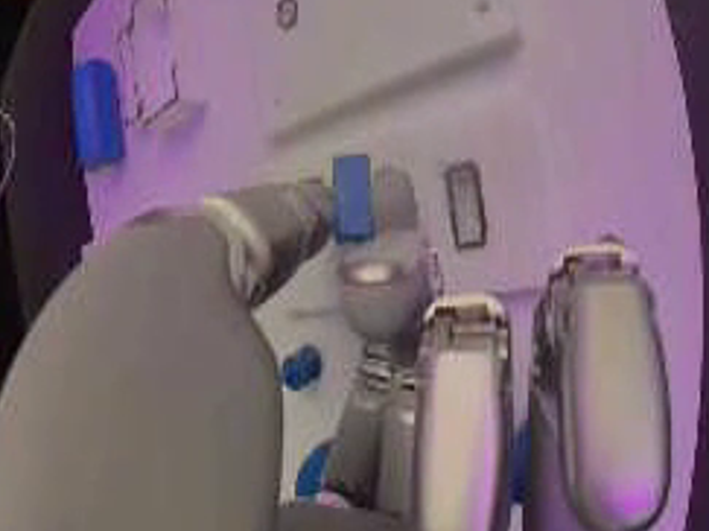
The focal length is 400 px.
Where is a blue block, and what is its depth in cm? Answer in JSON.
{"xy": [94, 83], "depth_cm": 24.5}
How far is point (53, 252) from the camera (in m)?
0.408
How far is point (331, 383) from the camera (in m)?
0.181
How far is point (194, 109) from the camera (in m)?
0.210
